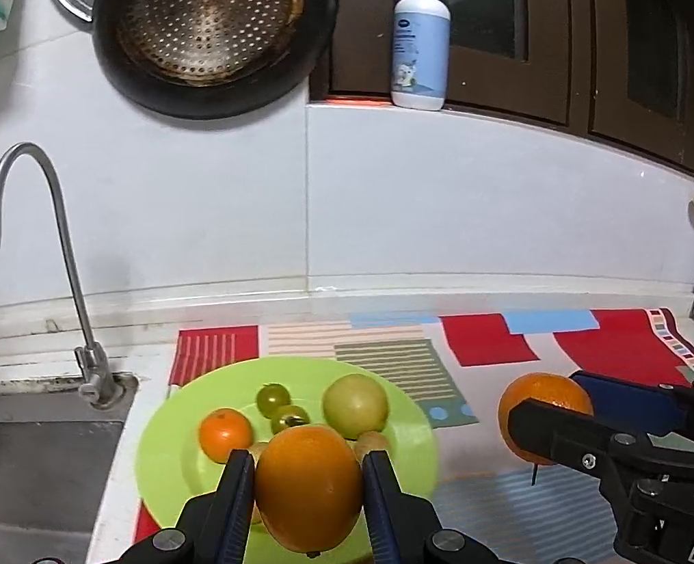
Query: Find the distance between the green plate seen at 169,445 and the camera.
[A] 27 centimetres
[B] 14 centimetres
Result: [A] 27 centimetres
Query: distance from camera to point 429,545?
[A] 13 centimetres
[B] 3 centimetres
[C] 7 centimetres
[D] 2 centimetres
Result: [C] 7 centimetres
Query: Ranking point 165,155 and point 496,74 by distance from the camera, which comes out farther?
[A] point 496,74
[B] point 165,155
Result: [A] point 496,74
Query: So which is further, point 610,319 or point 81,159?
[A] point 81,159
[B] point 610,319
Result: [B] point 610,319
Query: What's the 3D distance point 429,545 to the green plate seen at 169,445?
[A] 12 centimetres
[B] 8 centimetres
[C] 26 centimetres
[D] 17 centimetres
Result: [C] 26 centimetres
